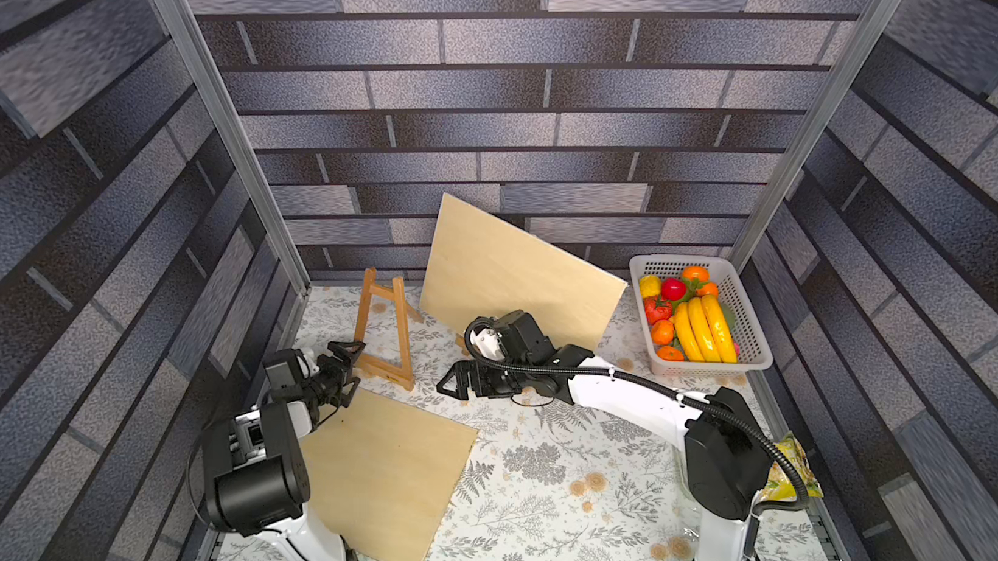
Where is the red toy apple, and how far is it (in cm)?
(673, 289), 110.0 cm
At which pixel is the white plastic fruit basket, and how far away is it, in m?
(695, 316), 1.027 m
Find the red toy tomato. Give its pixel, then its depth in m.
(656, 312), 1.091 m
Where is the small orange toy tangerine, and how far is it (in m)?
(663, 331), 1.057 m
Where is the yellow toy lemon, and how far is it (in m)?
(649, 286), 1.137 m
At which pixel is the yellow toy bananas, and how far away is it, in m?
(704, 334), 1.004 m
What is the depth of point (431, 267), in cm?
105.3
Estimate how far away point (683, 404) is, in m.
0.523
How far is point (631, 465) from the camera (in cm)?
91.1
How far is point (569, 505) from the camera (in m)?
0.858
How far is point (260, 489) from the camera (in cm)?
48.1
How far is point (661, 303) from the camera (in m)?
1.099
